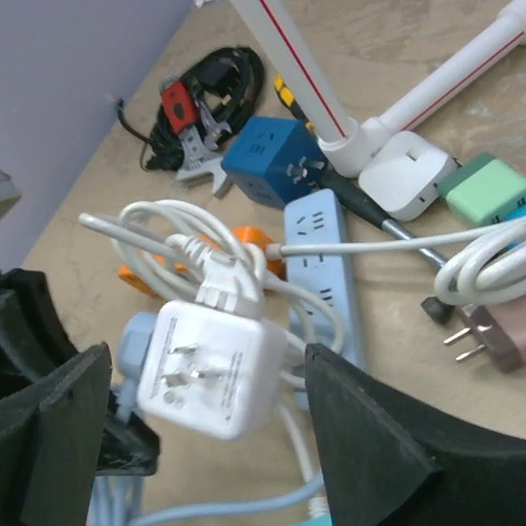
Suppose the image is a map with north at the bottom. Is the white DELIXI cube socket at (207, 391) north of the white plug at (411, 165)?
[A] yes
[B] no
[A]
Does the white plug come after or before the image centre in a left-to-right scan?
[A] before
[B] after
[B]
If a line-scan sensor read this frame column by column starting from the right edge, which would it capture first, the white DELIXI cube socket or the white plug?
[A] the white plug
[B] the white DELIXI cube socket
[A]
Suppose both were swapped for identical balls at the same spots. Which ball would appear larger, the white DELIXI cube socket or the white plug?
[A] the white DELIXI cube socket
[B] the white plug
[A]
If a gradient fades the image to black at its top edge, which of the white plug or the white DELIXI cube socket would be dimmed more?
[A] the white DELIXI cube socket
[B] the white plug
[B]
